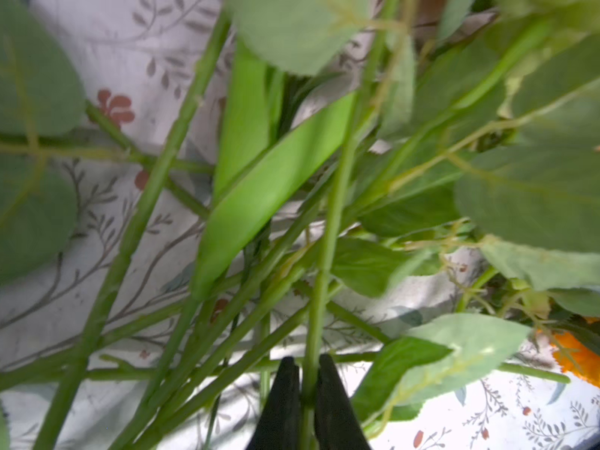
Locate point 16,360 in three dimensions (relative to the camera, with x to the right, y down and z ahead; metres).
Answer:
(-0.114, 0.051, 0.102)

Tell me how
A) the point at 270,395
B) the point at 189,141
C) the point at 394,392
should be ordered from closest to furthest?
the point at 270,395 → the point at 394,392 → the point at 189,141

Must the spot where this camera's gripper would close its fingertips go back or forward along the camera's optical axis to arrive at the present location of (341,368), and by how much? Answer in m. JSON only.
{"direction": "forward", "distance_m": 0.049}

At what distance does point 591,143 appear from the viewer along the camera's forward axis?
0.077 metres

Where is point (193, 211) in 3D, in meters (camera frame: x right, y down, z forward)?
(-0.049, -0.006, 0.118)

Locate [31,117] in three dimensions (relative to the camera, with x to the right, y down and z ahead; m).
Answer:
(-0.090, -0.034, 0.085)

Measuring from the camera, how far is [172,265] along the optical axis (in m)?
0.117

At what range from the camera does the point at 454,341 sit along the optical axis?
0.095 m

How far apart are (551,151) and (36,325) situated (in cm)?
19.3

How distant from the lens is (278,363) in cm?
12.6

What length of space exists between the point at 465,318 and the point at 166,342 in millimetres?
128

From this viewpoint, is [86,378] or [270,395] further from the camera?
[86,378]

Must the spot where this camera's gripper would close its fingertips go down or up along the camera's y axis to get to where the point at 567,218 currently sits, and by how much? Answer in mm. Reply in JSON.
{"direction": "up", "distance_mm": 52}

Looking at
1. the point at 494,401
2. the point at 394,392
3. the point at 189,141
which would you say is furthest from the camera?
the point at 494,401

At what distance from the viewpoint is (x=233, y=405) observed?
0.128 m

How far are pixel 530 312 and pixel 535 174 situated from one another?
107 mm

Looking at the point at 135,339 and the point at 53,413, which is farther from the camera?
the point at 135,339

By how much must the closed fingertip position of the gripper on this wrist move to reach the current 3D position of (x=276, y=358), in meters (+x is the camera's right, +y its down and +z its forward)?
(-0.014, 0.016, 0.038)

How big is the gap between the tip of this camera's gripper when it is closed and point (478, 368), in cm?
6.9

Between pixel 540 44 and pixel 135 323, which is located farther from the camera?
pixel 135 323

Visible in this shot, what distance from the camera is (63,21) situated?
0.102 m

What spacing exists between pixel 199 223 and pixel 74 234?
0.049m

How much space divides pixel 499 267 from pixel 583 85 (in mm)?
82

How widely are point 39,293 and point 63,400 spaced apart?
47 mm

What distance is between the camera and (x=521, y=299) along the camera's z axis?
0.481ft

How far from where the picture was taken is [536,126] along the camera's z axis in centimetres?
8.3

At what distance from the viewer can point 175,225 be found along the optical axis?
0.117 metres
